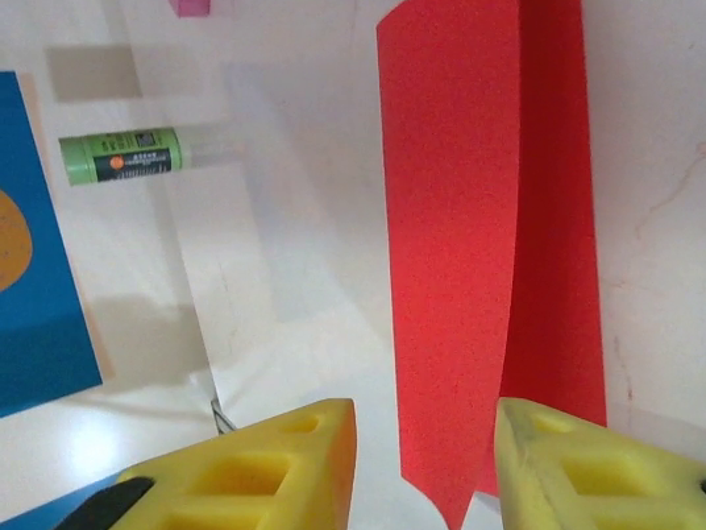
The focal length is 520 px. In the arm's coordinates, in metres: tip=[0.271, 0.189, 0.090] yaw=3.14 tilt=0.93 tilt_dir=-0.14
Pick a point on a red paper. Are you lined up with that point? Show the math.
Red paper: pixel (484, 152)
Going straight down, the gripper lands at: (663, 301)
Gap right in the picture ≈ -0.068 m
Gap up in the picture ≈ 0.031 m
Picture right, in the arm's axes = (cos(yaw), sin(yaw)) = (cos(3.14), sin(3.14)) = (-1.000, 0.002)
Picture up, in the arm's axes = (-sin(yaw), cos(yaw)) = (-0.002, -1.000)
Move = gap right × picture right + gap up × picture up = -0.068 × (-1.000, 0.002) + 0.031 × (-0.002, -1.000) = (0.068, -0.031) m
New position = tip + move = (0.271, 0.189) + (0.068, -0.031) = (0.339, 0.158) m
Distance to move = √(0.068² + (-0.031)²) = 0.075 m
Lined up (within 0.02 m)? 0.075 ≥ 0.02, so no
